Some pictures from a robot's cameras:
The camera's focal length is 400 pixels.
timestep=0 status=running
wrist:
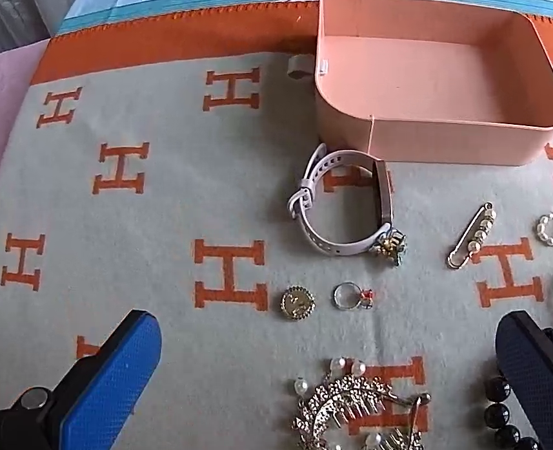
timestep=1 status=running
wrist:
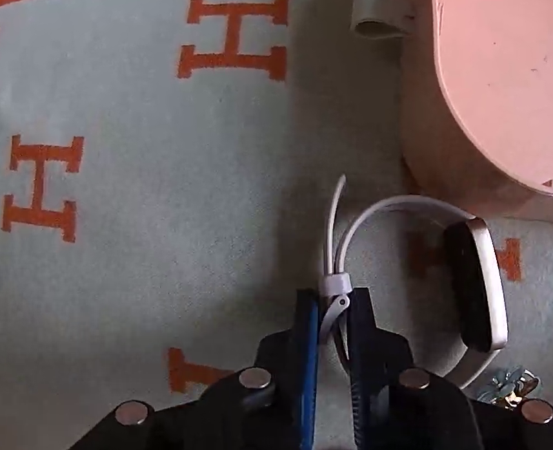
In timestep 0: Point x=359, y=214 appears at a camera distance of 0.248 m.
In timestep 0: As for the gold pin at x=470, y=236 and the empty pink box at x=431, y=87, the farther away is the empty pink box.
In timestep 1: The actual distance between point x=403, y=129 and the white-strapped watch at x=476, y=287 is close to 0.059 m.
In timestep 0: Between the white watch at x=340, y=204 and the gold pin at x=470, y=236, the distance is 0.086 m.
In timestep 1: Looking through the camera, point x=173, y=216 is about 0.138 m away.
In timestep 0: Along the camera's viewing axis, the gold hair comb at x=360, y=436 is 0.196 m out.
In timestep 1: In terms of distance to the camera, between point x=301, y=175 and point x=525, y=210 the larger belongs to point x=301, y=175.
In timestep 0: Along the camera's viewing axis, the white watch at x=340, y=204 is 0.252 m out.
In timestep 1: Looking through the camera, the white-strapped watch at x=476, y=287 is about 0.110 m away.
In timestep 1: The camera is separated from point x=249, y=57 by 0.145 m.
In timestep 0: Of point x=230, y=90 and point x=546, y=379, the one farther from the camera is point x=230, y=90.
